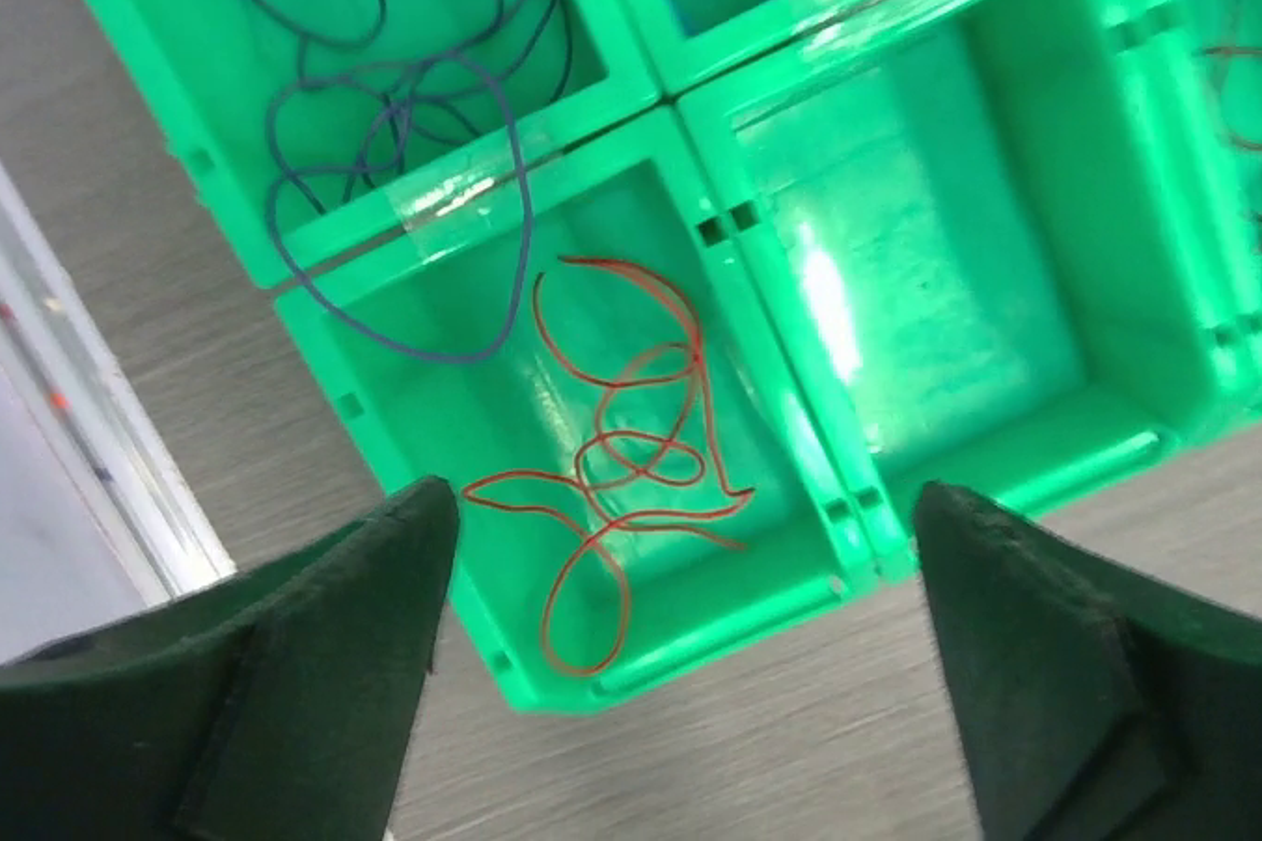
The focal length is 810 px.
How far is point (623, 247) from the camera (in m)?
0.293
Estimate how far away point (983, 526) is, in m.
0.115
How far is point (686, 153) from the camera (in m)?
0.212
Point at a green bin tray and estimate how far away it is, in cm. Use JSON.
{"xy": [962, 151], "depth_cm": 29.0}
